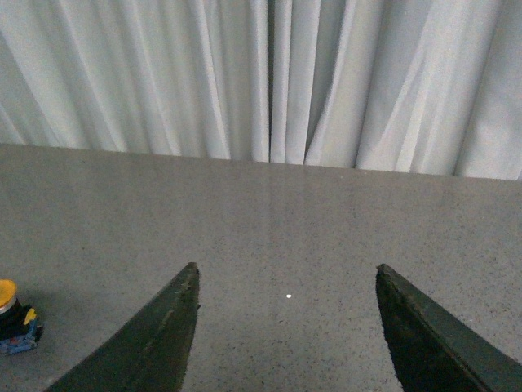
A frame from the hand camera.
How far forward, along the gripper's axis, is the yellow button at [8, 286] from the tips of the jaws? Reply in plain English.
The axial distance from the jaws to the yellow button at [8, 286] is 0.157 meters.
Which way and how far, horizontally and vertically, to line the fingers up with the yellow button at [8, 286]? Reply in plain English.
Aligning the claw with the yellow button at [8, 286] in the end effector's frame takes 0.259 meters left and 0.164 meters down.
